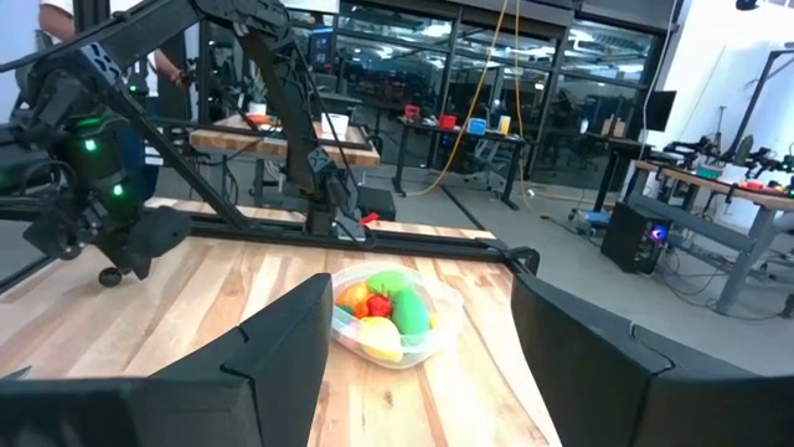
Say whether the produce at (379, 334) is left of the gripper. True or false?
True.

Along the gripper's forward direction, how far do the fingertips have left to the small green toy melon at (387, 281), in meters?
Roughly 0.381 meters.

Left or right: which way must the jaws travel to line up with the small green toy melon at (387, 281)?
Left.

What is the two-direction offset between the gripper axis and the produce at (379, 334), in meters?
0.030 meters to the left, then 0.211 meters down.

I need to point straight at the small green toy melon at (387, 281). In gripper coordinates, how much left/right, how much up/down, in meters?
0.023 meters to the left, then 0.207 meters down.

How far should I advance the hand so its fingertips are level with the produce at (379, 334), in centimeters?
Roughly 27.0 centimeters.

